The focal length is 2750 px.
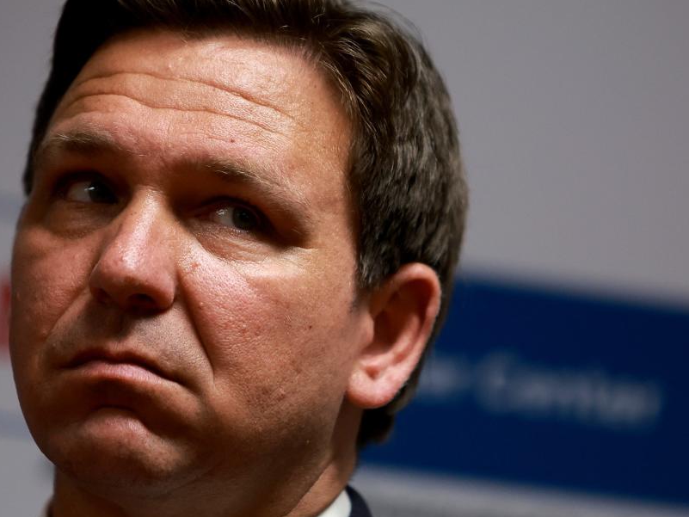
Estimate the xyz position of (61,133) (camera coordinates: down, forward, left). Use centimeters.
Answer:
(-20, 447, 46)

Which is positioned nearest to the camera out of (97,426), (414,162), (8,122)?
(97,426)

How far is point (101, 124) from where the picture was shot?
4373 millimetres

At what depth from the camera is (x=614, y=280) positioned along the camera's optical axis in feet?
23.4

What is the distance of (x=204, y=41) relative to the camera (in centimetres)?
456

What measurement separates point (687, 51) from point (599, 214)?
56cm

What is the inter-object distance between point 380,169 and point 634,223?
2645 millimetres

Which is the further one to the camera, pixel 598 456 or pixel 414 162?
pixel 598 456

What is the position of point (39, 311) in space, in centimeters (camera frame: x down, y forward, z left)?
(8, 422, 47)

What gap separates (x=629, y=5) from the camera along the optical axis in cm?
741

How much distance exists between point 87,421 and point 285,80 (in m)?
0.76

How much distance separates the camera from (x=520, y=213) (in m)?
7.10

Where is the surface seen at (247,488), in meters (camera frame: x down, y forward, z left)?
(0.37, 4.39, 0.16)

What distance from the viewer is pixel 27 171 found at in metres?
5.17

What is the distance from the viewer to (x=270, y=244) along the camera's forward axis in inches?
171

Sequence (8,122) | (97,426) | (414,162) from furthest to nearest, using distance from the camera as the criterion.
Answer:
(8,122)
(414,162)
(97,426)

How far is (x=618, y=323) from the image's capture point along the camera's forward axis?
23.3 feet

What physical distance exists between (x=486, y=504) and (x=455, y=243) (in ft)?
5.70

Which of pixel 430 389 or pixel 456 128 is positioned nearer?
pixel 456 128

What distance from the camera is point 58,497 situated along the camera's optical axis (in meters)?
4.60

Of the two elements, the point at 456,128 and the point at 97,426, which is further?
the point at 456,128

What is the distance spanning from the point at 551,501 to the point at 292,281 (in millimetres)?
2710

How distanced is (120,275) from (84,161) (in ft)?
1.51
